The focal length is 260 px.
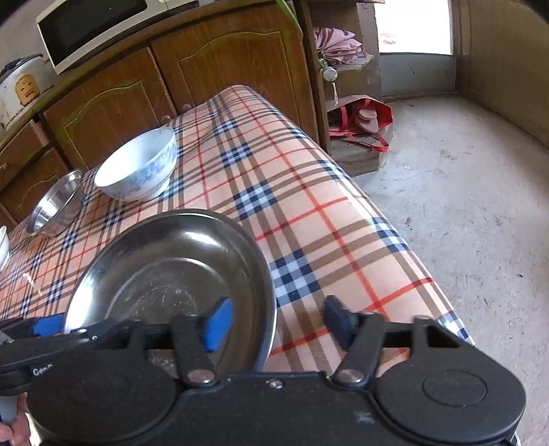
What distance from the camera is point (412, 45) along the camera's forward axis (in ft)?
3.60

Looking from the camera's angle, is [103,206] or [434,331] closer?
[434,331]

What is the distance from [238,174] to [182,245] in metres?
0.11

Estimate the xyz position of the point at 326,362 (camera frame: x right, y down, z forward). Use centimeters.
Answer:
(3.2, 7.6, 14.6)

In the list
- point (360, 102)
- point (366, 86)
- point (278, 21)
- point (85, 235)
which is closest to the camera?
point (85, 235)

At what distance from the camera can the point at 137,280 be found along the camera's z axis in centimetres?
22.5

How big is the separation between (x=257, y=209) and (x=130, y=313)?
0.518ft

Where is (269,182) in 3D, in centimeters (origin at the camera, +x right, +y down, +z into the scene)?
(-0.6, -6.2, 26.6)

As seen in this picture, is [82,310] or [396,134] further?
[396,134]

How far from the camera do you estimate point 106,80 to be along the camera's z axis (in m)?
0.45

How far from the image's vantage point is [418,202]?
30.52 inches

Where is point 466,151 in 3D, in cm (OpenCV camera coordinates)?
(89.2, -42.0, 89.8)

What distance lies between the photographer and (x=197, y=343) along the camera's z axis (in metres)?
0.07

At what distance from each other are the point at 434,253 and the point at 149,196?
0.72 m

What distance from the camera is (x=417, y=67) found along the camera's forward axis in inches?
46.89

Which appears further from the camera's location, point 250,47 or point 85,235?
point 250,47

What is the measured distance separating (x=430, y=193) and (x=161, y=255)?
887mm

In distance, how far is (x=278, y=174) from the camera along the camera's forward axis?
0.885 feet

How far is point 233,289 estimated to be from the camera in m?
0.19

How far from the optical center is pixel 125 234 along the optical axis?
23.1 cm

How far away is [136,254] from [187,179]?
132 mm

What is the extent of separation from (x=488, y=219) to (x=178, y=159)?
932 millimetres

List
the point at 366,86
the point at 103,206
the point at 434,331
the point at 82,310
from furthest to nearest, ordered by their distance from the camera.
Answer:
the point at 366,86 → the point at 103,206 → the point at 82,310 → the point at 434,331
